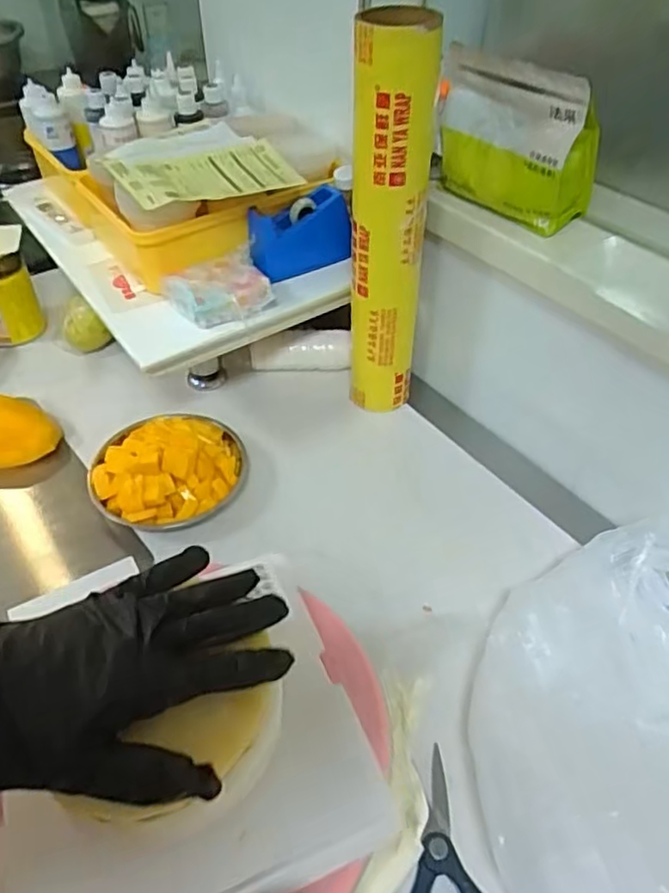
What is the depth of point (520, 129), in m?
0.669
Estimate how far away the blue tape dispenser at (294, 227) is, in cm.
84.4
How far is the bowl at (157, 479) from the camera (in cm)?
78.4
